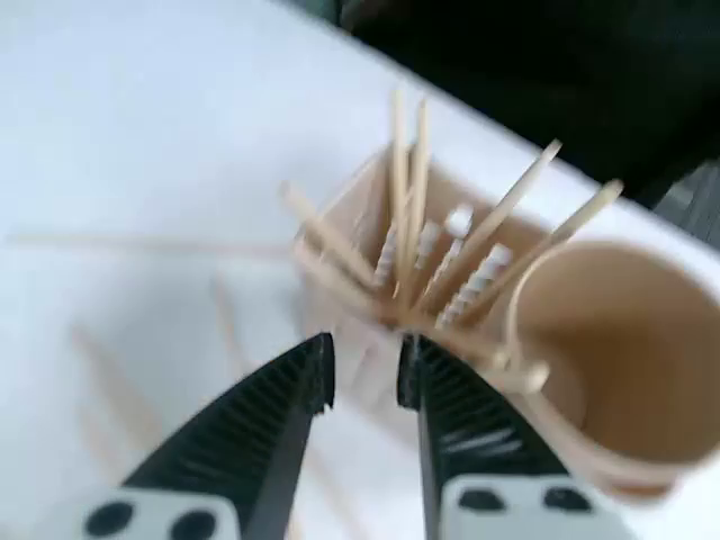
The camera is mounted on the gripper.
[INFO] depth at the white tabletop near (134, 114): 0.385 meters
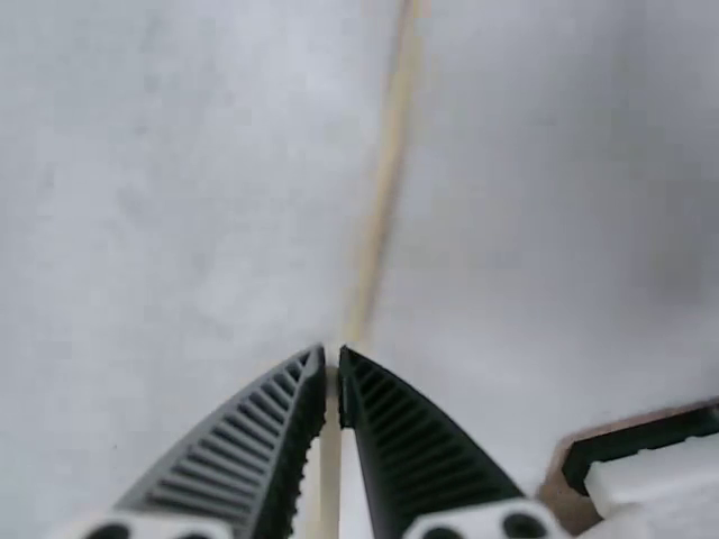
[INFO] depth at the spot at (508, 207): 0.145 meters
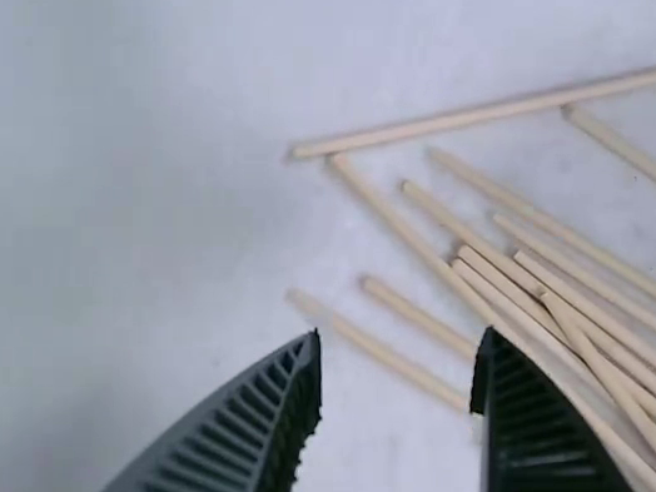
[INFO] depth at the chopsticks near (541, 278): 0.205 meters
